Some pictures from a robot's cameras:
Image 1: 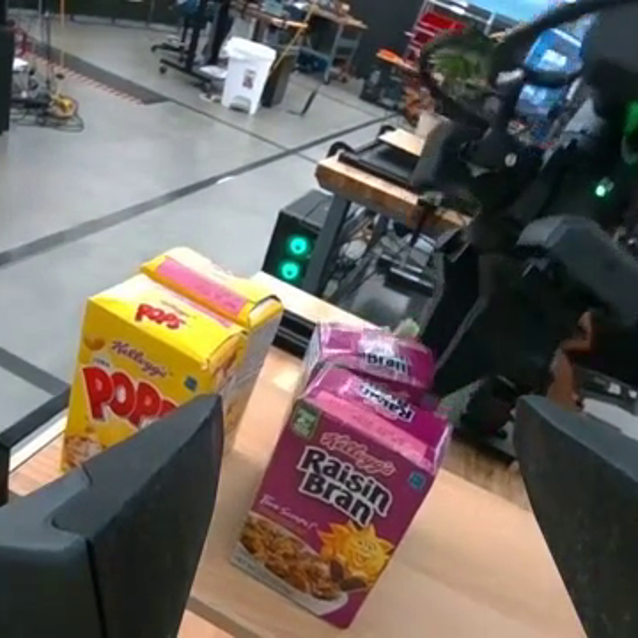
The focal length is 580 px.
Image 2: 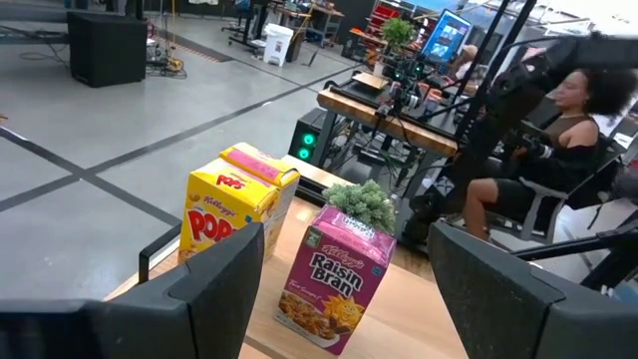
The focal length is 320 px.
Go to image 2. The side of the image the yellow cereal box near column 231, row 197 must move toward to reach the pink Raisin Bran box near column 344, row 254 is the right.
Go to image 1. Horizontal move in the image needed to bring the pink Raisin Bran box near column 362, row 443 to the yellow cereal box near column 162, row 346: left.
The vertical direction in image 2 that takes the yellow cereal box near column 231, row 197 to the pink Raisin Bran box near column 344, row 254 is down.
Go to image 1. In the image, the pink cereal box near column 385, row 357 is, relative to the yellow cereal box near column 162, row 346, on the right.
